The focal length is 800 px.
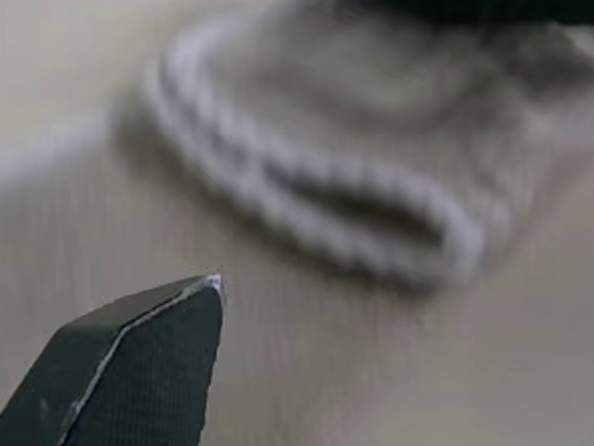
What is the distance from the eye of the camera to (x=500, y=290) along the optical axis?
0.205m

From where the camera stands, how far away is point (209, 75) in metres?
0.255

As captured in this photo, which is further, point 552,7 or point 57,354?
point 552,7

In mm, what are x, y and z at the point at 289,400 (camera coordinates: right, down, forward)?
(-1, 39, 173)

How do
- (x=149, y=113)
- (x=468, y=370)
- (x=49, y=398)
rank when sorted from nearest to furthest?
1. (x=49, y=398)
2. (x=468, y=370)
3. (x=149, y=113)

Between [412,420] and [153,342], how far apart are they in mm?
102

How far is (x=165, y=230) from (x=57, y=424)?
141 mm

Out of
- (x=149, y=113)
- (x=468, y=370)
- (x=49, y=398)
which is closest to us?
(x=49, y=398)

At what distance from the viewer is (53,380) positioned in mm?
73

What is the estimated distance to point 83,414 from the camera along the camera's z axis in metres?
0.069

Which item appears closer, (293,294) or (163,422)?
(163,422)

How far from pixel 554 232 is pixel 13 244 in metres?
0.145

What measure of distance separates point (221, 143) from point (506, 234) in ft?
0.278

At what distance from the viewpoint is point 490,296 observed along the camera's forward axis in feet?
0.668

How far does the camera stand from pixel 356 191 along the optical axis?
214mm

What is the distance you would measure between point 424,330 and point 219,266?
0.173ft

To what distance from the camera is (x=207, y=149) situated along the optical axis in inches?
8.86

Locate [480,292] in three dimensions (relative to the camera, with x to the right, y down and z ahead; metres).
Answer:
(0.048, 0.018, 0.204)

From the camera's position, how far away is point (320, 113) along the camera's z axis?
24.5cm

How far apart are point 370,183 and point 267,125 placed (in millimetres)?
42

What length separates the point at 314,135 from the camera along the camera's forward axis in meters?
0.237

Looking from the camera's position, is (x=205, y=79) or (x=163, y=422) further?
(x=205, y=79)

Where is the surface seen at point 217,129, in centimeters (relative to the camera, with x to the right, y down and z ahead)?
(-2.2, -2.6, 23.1)
